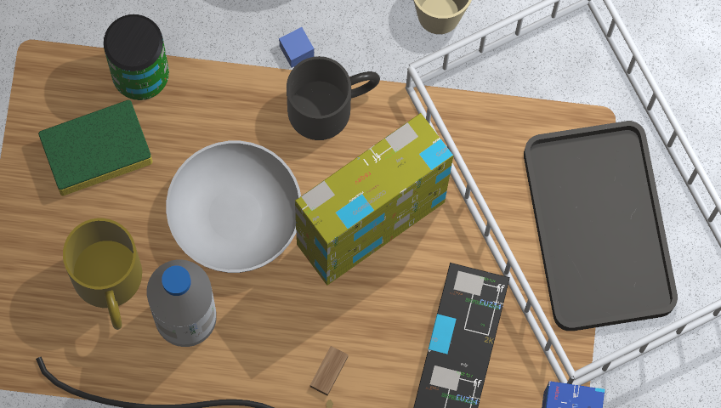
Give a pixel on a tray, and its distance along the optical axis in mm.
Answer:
[599,226], 2933 mm

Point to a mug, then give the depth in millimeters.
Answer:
(323, 96), 2965 millimeters

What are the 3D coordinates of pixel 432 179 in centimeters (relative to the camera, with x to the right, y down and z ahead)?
(7.7, -2.6, 278.0)

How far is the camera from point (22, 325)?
114.16 inches

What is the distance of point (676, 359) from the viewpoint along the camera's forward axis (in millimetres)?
2901

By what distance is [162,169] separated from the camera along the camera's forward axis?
2946mm

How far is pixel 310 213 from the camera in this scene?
107.22 inches

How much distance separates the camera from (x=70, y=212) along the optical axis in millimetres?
2932

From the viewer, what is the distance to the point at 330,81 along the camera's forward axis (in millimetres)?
2960

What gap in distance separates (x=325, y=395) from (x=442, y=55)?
0.40 meters

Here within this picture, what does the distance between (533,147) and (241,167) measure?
33.5cm

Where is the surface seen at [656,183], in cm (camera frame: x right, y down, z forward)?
(33.8, -2.4, 295.0)

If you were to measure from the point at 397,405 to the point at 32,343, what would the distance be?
1.359ft

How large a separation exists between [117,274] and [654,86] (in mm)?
638

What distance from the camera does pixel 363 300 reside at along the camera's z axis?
9.553 feet

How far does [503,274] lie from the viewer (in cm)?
291.4
